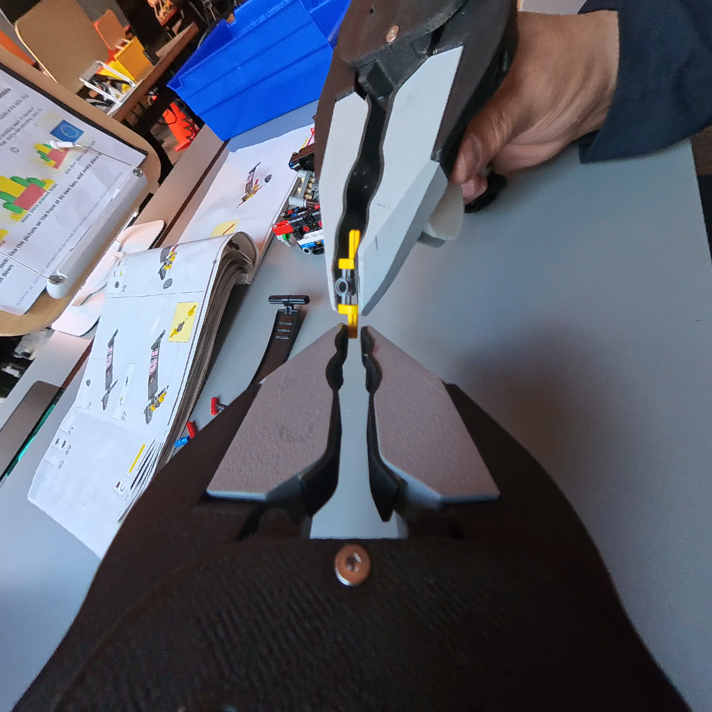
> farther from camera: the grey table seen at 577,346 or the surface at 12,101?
The surface at 12,101
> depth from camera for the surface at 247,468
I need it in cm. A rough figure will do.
About 7 centimeters
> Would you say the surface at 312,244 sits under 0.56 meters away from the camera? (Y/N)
Y
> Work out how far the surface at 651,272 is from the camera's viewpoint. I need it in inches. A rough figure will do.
About 6 inches
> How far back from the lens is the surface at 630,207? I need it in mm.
About 172 millimeters
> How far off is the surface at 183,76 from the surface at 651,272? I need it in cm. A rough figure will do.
About 65 centimeters
